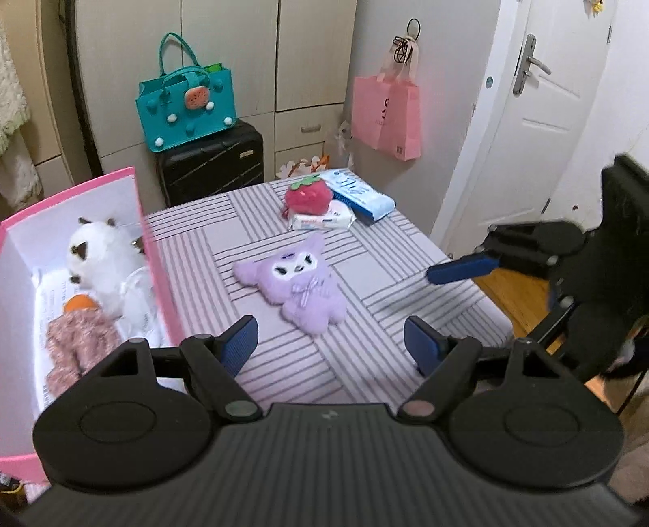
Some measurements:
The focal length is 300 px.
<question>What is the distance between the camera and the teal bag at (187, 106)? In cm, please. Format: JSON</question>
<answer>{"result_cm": 69.8}</answer>
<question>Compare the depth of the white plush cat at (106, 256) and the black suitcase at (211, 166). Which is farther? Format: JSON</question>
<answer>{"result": "black suitcase"}</answer>
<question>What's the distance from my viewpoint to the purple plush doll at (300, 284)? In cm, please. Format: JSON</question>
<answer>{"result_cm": 28.7}</answer>
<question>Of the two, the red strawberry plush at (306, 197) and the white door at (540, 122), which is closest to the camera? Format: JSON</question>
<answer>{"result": "red strawberry plush"}</answer>
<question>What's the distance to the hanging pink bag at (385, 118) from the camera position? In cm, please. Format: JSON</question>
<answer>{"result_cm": 95.0}</answer>
